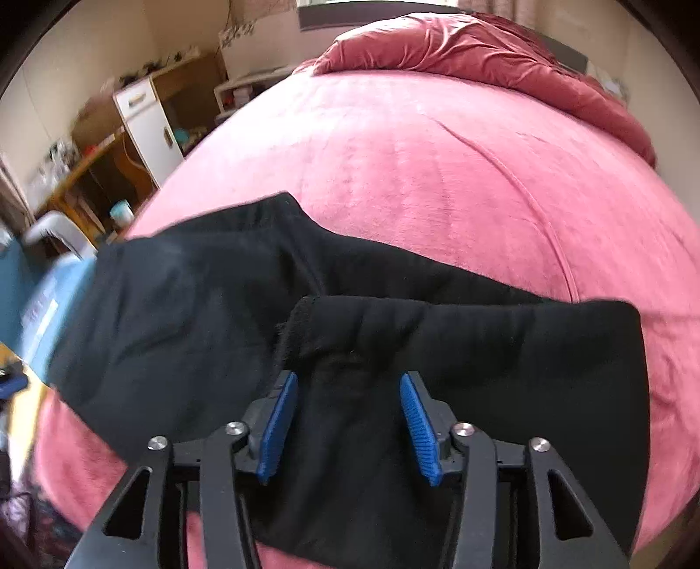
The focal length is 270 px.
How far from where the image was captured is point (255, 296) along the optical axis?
0.568ft

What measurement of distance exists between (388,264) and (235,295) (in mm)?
105

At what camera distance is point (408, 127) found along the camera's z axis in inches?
12.65

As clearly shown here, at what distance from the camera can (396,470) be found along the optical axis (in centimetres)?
10.6

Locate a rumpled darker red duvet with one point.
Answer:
[503,57]

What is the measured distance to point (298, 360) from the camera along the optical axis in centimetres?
14.1

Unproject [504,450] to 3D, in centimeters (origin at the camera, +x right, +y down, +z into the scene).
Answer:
(5.1, 4.7, 6.7)

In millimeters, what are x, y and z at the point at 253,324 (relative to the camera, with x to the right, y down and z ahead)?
(-60, 12, 167)

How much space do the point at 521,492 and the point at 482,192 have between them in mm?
256

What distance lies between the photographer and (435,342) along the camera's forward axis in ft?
0.430

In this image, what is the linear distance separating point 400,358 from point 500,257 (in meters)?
0.124

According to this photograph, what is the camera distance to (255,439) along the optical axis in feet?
0.233

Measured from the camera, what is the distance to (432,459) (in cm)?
6.8

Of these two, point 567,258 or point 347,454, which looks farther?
point 567,258

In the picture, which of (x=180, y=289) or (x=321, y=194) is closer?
(x=180, y=289)

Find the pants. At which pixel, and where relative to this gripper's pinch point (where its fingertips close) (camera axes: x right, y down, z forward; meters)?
(184, 315), offset (-0.122, -0.029, 0.045)

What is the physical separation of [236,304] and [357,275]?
83 millimetres

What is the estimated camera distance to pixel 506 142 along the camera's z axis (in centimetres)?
29.7

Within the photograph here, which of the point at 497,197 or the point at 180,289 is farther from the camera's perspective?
the point at 497,197
